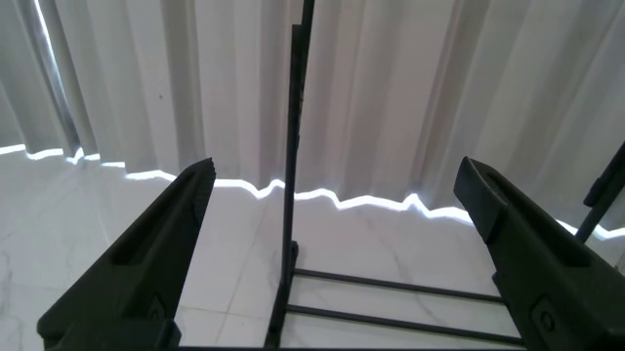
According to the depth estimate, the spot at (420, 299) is 988 mm from the camera.
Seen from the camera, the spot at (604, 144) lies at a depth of 1194 mm.
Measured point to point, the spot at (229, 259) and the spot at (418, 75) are 916 mm apart.
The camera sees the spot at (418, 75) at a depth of 1127 mm.
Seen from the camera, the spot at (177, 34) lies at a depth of 1139 mm.
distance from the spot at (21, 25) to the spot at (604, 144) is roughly 2269 mm
